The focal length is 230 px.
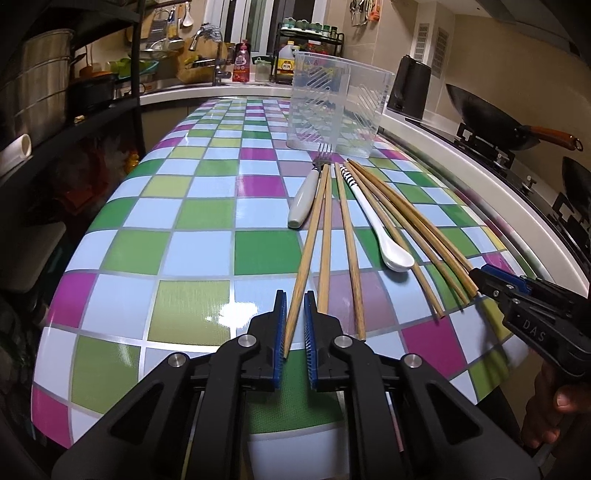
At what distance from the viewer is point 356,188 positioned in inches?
9.55

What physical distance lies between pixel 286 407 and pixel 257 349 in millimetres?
44

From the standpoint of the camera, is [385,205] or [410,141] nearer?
[385,205]

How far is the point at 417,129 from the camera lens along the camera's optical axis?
1.422 ft

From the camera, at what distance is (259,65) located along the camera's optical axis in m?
1.07

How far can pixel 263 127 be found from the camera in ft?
1.34

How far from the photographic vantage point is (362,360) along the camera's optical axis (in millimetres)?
64

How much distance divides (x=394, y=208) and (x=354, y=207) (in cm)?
4.7

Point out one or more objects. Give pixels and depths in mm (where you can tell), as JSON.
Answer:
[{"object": "clear plastic utensil holder", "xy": [332, 107]}, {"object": "white-handled fork", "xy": [307, 192], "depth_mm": 211}, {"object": "checkered table", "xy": [192, 207], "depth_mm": 188}, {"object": "white spoon", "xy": [384, 236], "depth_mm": 179}]

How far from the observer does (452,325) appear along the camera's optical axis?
0.13 metres

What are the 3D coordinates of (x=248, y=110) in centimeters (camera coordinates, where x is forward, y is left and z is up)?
(53.5, 12.8, 35.2)

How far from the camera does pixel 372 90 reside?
27.7 cm

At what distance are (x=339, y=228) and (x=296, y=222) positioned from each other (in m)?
0.04

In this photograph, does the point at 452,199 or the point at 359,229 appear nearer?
the point at 359,229

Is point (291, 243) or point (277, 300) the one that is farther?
point (291, 243)

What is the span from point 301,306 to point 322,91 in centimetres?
29.8

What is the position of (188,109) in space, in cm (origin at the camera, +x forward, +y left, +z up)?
(73.3, 43.5, 52.9)

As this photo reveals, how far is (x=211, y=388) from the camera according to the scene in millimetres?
50
